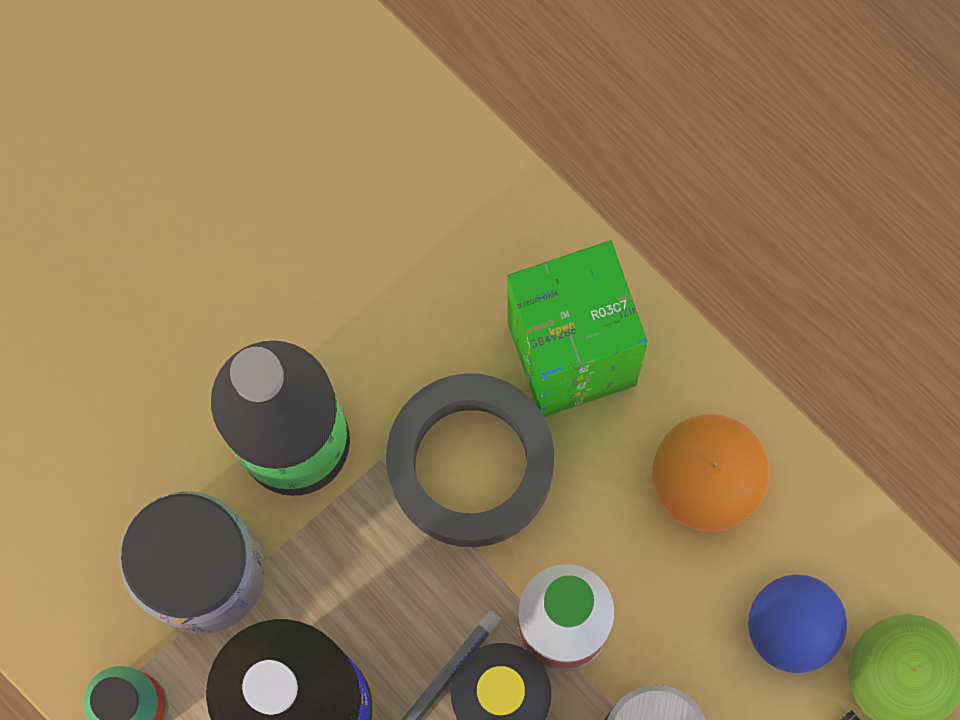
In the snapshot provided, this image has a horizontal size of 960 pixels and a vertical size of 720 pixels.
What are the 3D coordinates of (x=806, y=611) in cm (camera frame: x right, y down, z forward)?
(21.3, 16.4, 190.6)

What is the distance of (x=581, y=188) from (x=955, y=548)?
1.548 feet

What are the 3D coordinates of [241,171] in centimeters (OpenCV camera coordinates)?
(-16.5, -13.1, 202.4)

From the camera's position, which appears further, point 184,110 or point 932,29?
point 932,29

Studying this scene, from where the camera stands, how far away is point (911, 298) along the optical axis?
266.8 centimetres

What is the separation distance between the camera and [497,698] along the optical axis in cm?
182.4

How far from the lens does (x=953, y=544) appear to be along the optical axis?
8.634 ft

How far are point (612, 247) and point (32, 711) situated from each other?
1.003 m

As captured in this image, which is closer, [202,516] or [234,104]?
[202,516]

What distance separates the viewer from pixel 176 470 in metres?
1.991

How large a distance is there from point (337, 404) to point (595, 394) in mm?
202

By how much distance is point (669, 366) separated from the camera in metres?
1.998

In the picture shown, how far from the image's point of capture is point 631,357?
1.857 m

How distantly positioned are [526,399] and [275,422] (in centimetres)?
23.8

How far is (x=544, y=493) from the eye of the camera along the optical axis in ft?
6.354

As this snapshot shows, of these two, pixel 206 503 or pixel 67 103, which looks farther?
pixel 67 103

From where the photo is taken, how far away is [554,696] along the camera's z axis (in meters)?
1.963

